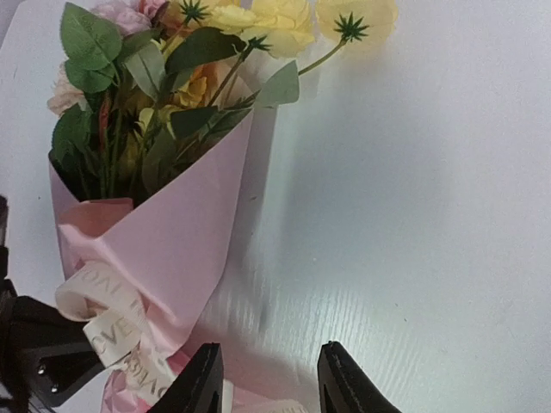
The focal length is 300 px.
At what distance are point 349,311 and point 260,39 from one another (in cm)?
18.3

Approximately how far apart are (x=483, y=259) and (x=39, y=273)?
0.45 metres

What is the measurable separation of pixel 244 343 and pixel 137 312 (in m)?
0.10

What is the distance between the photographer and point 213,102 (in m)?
0.19

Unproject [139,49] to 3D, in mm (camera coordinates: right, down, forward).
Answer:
(-78, -96, 151)

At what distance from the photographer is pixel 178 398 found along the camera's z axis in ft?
0.21

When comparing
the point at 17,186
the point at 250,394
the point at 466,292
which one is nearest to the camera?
the point at 466,292

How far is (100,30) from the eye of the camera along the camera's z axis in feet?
0.47

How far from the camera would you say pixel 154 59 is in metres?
0.15

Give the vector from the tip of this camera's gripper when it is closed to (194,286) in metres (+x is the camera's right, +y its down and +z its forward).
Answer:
(-0.042, -0.009, 0.056)

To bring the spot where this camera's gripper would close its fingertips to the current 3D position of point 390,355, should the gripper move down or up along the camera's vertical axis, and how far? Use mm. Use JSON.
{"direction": "down", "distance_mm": 52}

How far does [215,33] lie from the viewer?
161mm

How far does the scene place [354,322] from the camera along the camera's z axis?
185 mm

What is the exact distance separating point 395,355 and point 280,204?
0.14 metres

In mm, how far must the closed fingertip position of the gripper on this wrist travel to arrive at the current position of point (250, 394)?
128

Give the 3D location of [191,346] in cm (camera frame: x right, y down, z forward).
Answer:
(-6.4, 11.4, 22.0)

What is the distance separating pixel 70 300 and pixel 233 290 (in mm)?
114

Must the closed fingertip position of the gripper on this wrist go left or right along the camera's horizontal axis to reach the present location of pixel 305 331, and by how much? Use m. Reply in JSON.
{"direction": "right", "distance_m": 0.023}

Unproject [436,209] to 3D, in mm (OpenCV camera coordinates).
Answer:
(108, 1, 172)

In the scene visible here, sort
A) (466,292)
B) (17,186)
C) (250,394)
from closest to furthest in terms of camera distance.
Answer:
(466,292) → (250,394) → (17,186)

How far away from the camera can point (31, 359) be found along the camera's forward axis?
4.57 inches

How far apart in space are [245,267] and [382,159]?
119mm

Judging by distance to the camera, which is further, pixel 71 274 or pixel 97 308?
pixel 71 274

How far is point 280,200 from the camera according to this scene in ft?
0.66

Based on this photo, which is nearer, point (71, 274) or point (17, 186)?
point (71, 274)

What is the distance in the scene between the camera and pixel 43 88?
0.30 meters

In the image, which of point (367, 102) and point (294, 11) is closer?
point (294, 11)
